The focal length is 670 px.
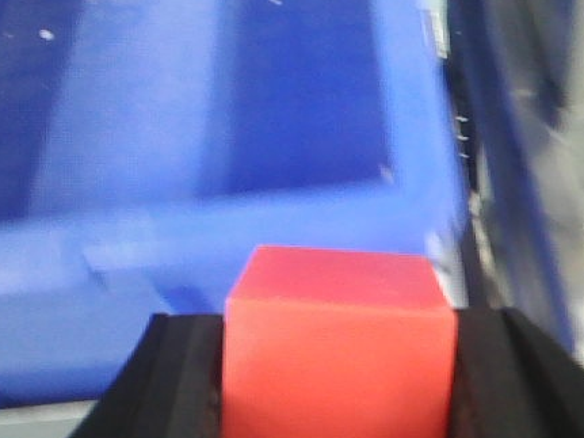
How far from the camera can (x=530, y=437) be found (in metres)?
0.081

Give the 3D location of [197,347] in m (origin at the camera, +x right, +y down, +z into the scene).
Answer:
(-0.014, 0.019, 0.100)

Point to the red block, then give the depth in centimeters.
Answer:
(342,395), 9.6 centimeters

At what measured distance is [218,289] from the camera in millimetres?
262

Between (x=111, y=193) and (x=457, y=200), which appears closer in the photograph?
(x=457, y=200)

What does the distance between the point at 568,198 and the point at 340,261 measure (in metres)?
0.271

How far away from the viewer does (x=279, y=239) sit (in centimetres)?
20.6

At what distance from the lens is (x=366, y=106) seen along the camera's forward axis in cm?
44.3

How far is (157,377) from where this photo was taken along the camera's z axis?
9.3 cm

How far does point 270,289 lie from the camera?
9.9 centimetres

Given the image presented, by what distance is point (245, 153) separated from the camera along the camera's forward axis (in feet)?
1.447

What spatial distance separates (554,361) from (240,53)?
1.425 feet

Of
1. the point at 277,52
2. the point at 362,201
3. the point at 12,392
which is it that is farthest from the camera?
the point at 277,52

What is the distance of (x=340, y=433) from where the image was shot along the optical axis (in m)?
0.097

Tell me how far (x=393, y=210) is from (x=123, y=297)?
0.380 ft

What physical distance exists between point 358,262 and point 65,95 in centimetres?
43.3

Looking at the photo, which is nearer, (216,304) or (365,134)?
(216,304)

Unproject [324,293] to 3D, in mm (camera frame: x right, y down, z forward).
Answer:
(5, 11, 99)
